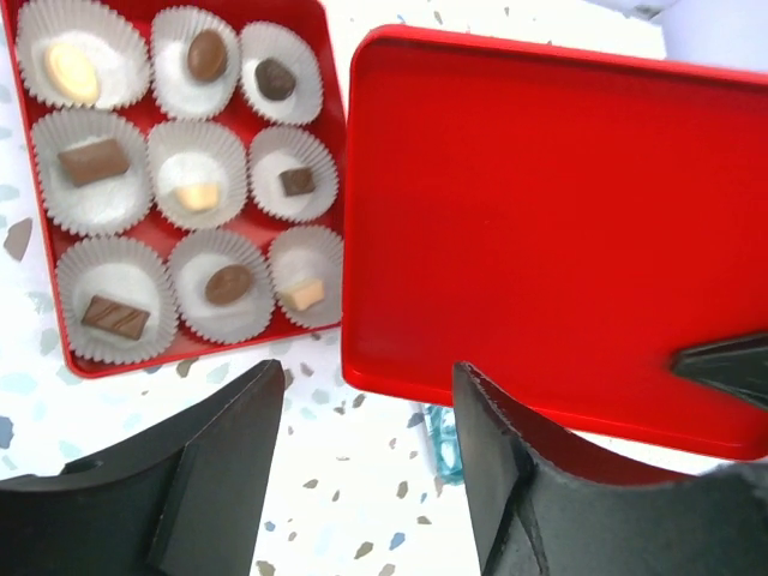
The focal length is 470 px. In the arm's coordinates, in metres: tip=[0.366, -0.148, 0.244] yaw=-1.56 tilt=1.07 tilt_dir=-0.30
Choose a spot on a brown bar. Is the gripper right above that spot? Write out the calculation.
Brown bar: pixel (118, 318)
Spot straight below the gripper: (224, 365)
Gap right in the picture ≈ -0.072 m
Gap up in the picture ≈ 0.030 m
Picture right, in the arm's axes = (cos(yaw), sin(yaw)) = (cos(-1.56), sin(-1.56)) = (0.011, -1.000)
Picture up, in the arm's axes = (-sin(yaw), cos(yaw)) = (1.000, 0.011)
Move = gap right × picture right + gap up × picture up = -0.072 × (0.011, -1.000) + 0.030 × (1.000, 0.011) = (0.029, 0.072) m
New position = tip + move = (0.366, -0.148) + (0.029, 0.072) = (0.395, -0.076) m
Distance to move = √(0.029² + 0.072²) = 0.078 m
Lined up (within 0.02 m)? 0.078 ≥ 0.02, so no
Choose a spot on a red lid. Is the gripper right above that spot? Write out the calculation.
Red lid: pixel (556, 227)
Spot straight below the gripper: (224, 365)
Gap right in the picture ≈ 0.085 m
Gap up in the picture ≈ 0.058 m
Picture right, in the arm's axes = (cos(yaw), sin(yaw)) = (cos(-1.56), sin(-1.56)) = (0.011, -1.000)
Picture up, in the arm's axes = (-sin(yaw), cos(yaw)) = (1.000, 0.011)
Move = gap right × picture right + gap up × picture up = 0.085 × (0.011, -1.000) + 0.058 × (1.000, 0.011) = (0.059, -0.084) m
New position = tip + move = (0.366, -0.148) + (0.059, -0.084) = (0.425, -0.232) m
Distance to move = √(0.059² + (-0.084)²) = 0.103 m
Lined up (within 0.02 m)? 0.103 ≥ 0.02, so no
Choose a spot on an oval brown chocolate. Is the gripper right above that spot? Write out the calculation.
Oval brown chocolate: pixel (231, 282)
Spot straight below the gripper: (224, 365)
Gap right in the picture ≈ -0.003 m
Gap up in the picture ≈ 0.059 m
Picture right, in the arm's axes = (cos(yaw), sin(yaw)) = (cos(-1.56), sin(-1.56)) = (0.011, -1.000)
Picture up, in the arm's axes = (-sin(yaw), cos(yaw)) = (1.000, 0.011)
Move = gap right × picture right + gap up × picture up = -0.003 × (0.011, -1.000) + 0.059 × (1.000, 0.011) = (0.059, 0.004) m
New position = tip + move = (0.366, -0.148) + (0.059, 0.004) = (0.425, -0.144) m
Distance to move = √(0.059² + 0.004²) = 0.059 m
Lined up (within 0.02 m)? 0.059 ≥ 0.02, so no
